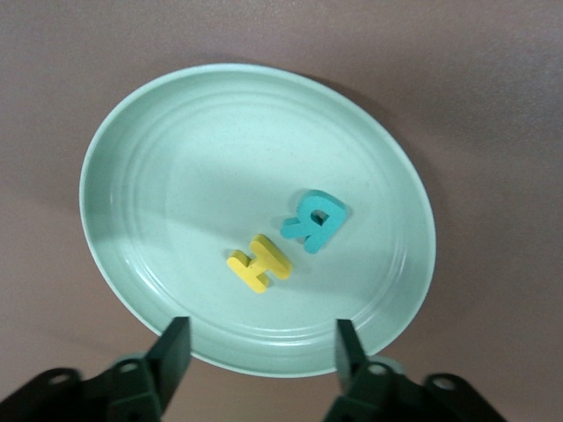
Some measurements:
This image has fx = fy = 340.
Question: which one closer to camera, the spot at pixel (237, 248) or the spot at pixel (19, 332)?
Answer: the spot at pixel (237, 248)

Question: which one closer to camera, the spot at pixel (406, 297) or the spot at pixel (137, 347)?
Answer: the spot at pixel (406, 297)

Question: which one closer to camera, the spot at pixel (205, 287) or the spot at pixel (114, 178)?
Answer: the spot at pixel (114, 178)

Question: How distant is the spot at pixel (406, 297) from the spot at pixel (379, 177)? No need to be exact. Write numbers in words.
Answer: seven centimetres

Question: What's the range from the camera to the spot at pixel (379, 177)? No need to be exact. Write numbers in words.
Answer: eighteen centimetres

